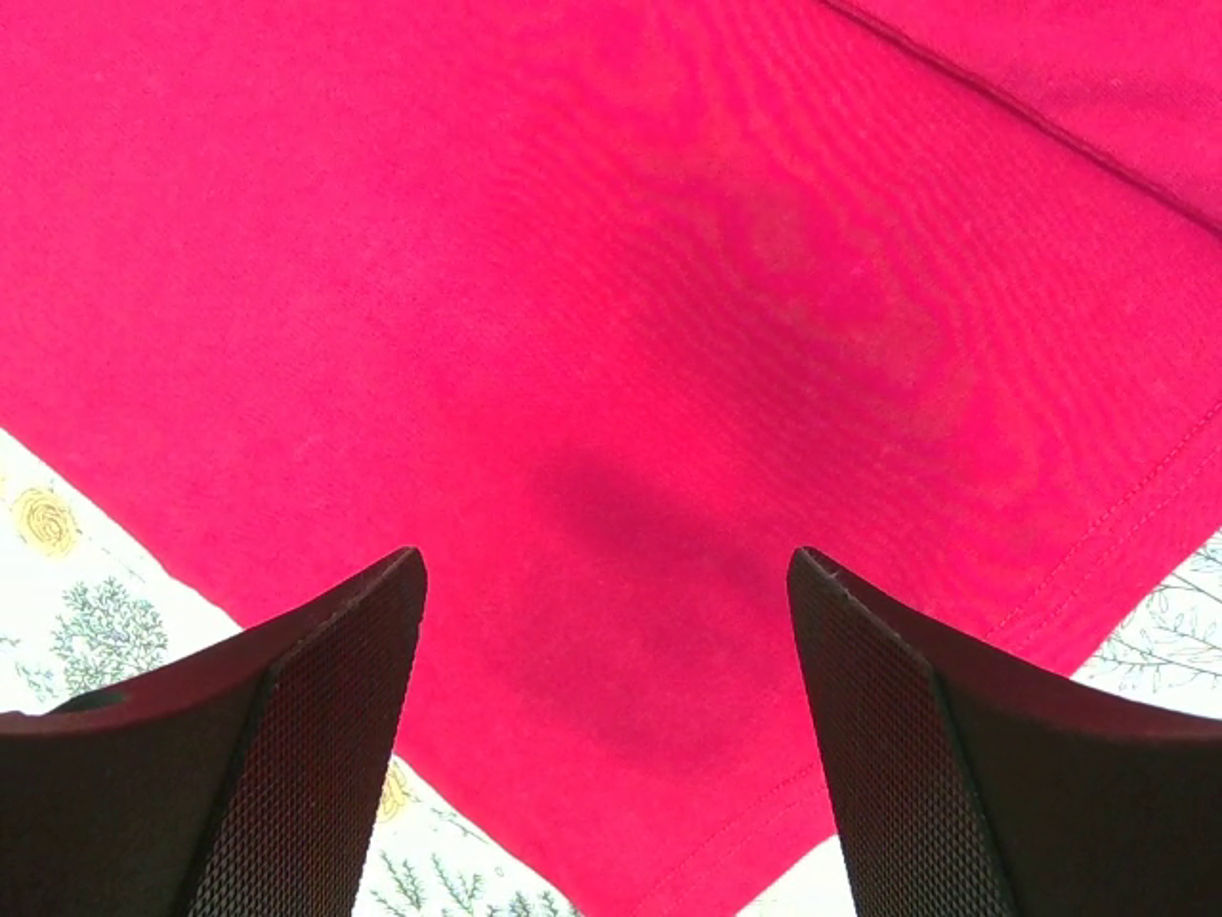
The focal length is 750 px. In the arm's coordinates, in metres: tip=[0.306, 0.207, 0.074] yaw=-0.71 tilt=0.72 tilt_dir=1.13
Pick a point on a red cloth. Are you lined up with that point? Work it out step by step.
Red cloth: at (604, 304)
Where the gripper would land if lowered straight down: (657, 498)
Error right in the picture: about -0.014 m
Error up in the picture: about 0.051 m
Picture right, in the arm's axes = (cos(yaw), sin(yaw)) = (cos(-0.71), sin(-0.71)) = (0.758, -0.652)
Picture up, in the arm's axes = (-sin(yaw), cos(yaw)) = (0.652, 0.758)
Move = error right * picture right + error up * picture up = -0.014 * (0.758, -0.652) + 0.051 * (0.652, 0.758) = (0.023, 0.048) m
New position = tip + move = (0.306, 0.207) + (0.023, 0.048) = (0.329, 0.255) m
Distance to move = sqrt(0.023^2 + 0.048^2) = 0.053 m
Lined up (within 0.02 m)? 0.053 >= 0.02, so no
